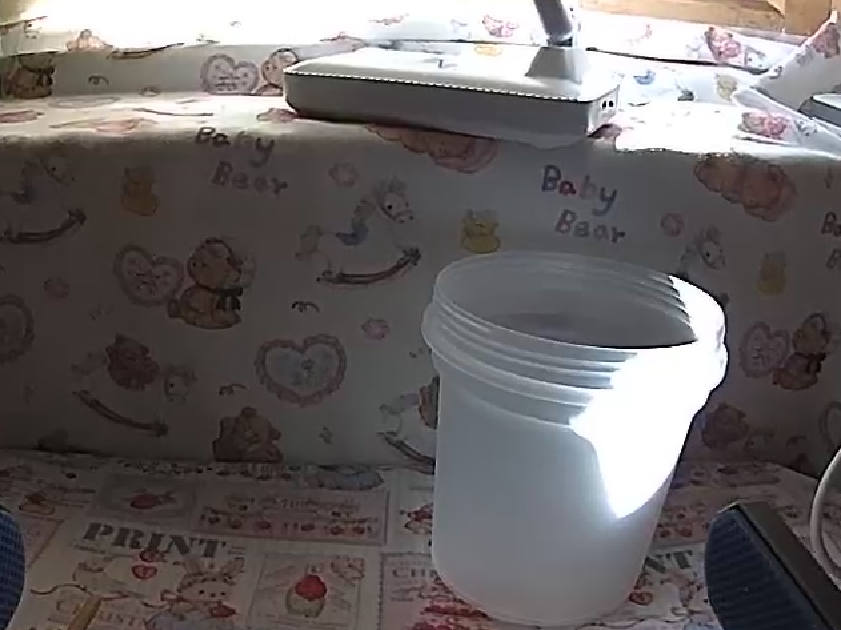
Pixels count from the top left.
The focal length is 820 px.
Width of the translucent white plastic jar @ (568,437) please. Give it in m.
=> 0.078 metres
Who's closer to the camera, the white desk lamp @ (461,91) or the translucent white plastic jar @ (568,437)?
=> the translucent white plastic jar
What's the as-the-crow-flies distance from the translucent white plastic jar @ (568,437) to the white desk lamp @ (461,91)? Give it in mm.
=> 136 millimetres
